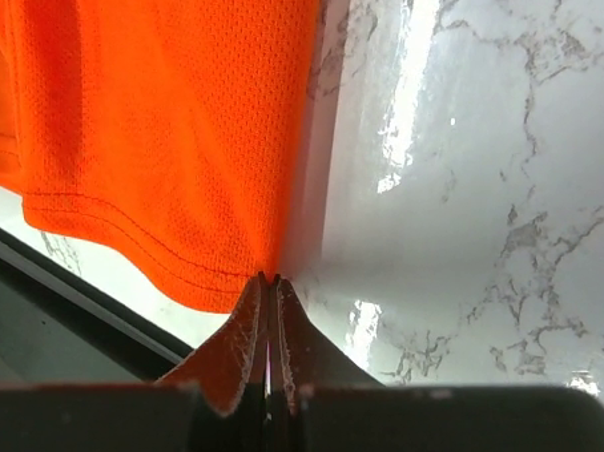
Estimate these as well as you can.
**Question:** Is the point at [214, 112] more remote from the camera than the point at [285, 239]? Answer yes or no.
**Answer:** No

**Question:** What's the additional depth of the point at [19, 129] compared with the point at [327, 263] (inches)? Roughly is fine.
**Answer:** 1 inch

**Question:** When you look at this picture and think about how far things are from the camera, which would you say is nearer, the point at [443, 25] or the point at [44, 222]?
**Answer:** The point at [443, 25]

**Question:** From where this photo was taken, how far away is the point at [220, 307] (inches)? Roughly is fine.
**Answer:** 6 inches

